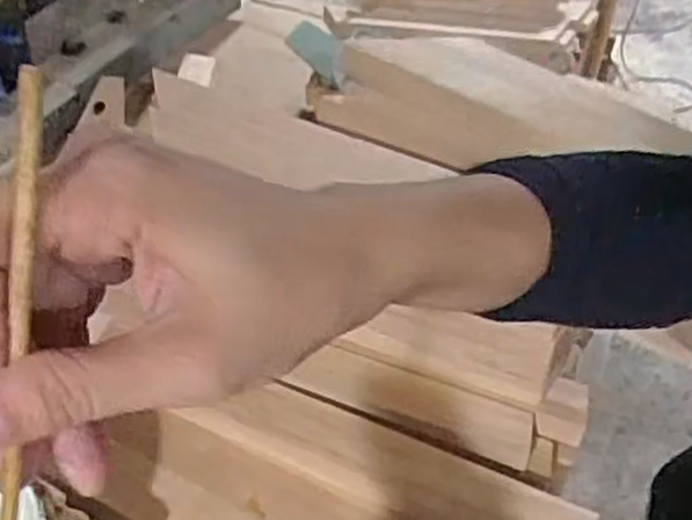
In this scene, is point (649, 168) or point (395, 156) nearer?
point (649, 168)

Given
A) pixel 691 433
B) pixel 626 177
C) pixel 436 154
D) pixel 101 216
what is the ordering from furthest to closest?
pixel 691 433 → pixel 436 154 → pixel 626 177 → pixel 101 216

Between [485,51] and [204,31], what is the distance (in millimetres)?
584

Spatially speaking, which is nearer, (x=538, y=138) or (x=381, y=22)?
(x=538, y=138)

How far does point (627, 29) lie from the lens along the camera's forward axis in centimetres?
272.4

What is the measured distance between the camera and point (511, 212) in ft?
0.994

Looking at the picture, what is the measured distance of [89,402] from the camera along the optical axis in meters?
0.213

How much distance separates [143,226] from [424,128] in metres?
0.631

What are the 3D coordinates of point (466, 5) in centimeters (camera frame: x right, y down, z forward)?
(16.3, -34.1, 120.0)

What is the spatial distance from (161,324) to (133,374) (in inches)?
0.59

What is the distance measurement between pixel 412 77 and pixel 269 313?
0.607 m

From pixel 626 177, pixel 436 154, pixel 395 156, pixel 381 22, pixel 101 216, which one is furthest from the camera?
pixel 381 22

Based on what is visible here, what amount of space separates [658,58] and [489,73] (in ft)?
7.013

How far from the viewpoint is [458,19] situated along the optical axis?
119.8cm

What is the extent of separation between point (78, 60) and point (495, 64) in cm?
60.2

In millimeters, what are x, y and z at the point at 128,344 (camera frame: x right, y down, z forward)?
(-54, 21, 220)

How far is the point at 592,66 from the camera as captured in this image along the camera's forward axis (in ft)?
8.292

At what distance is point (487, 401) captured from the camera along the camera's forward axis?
28.82 inches

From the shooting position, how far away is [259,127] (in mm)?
770

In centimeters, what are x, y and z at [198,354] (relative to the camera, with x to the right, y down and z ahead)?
(-3.6, 2.4, 21.8)

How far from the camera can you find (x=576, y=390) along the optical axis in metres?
0.731

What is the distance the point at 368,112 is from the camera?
0.823m

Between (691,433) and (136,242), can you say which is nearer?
(136,242)
